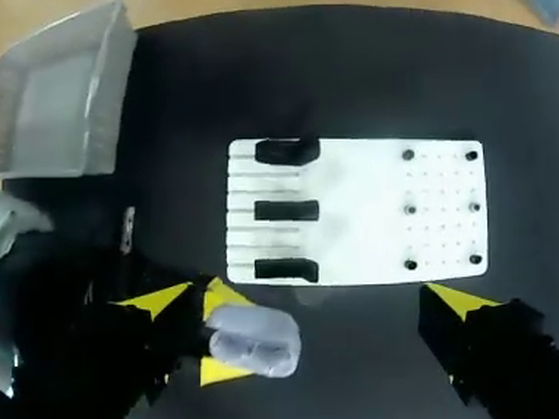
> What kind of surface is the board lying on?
It is lying on a dark, black surface.
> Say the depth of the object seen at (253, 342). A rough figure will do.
15 cm
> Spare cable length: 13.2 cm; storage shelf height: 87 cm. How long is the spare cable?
The spare cable is 13.2 cm long.
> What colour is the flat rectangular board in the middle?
The board is white.
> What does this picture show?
A wrist or gripper camera looks down at a flat rectangular board with pegs and slots, with a plastic container at the upper left and gripper parts along the lower edge.
